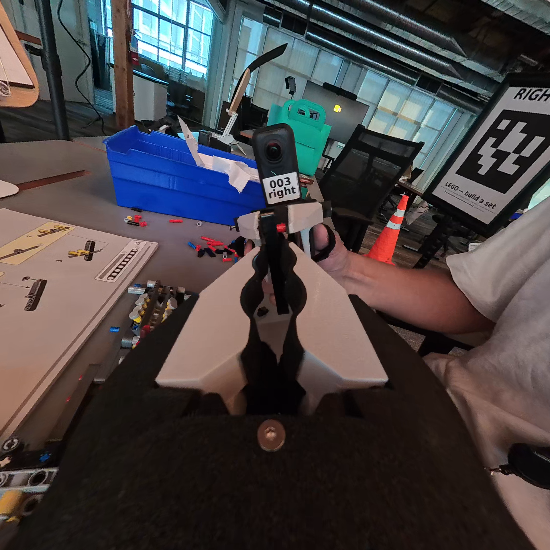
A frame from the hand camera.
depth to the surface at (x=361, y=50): 4.99m.
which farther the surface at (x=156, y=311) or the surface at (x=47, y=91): The surface at (x=47, y=91).
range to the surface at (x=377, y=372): 0.07m.
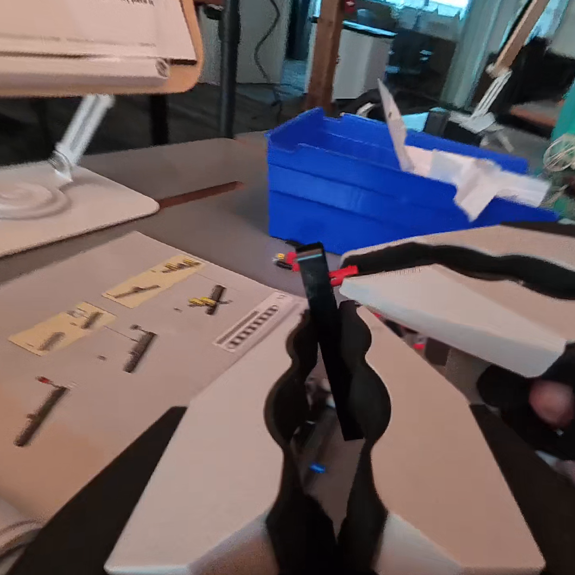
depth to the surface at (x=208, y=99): 4.62m.
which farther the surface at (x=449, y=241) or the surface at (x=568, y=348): The surface at (x=449, y=241).
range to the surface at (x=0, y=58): 0.34m.
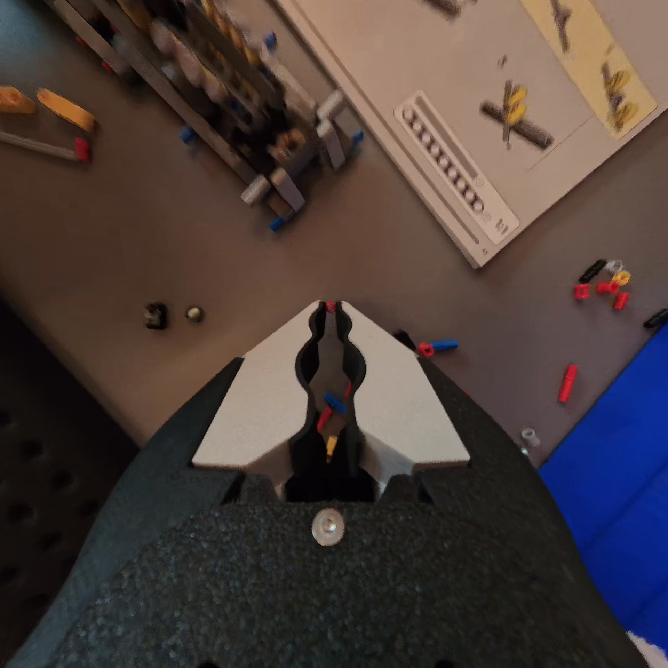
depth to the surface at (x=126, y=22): 0.14m.
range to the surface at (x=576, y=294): 0.17m.
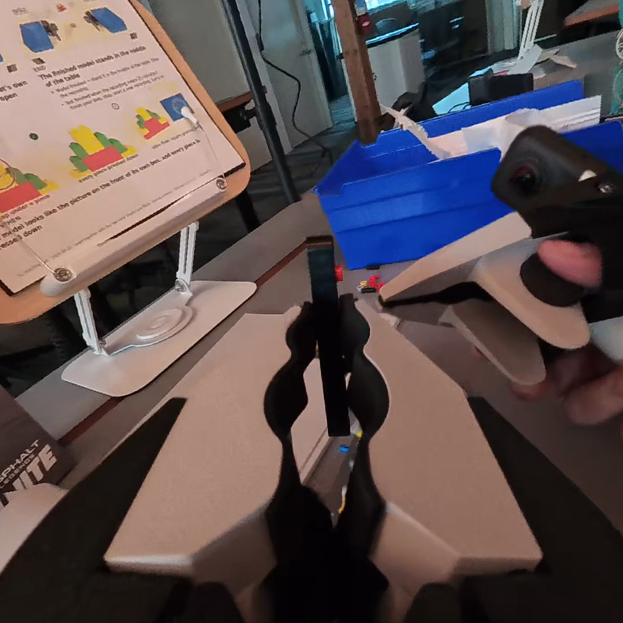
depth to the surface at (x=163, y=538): 0.06m.
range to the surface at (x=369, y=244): 0.50m.
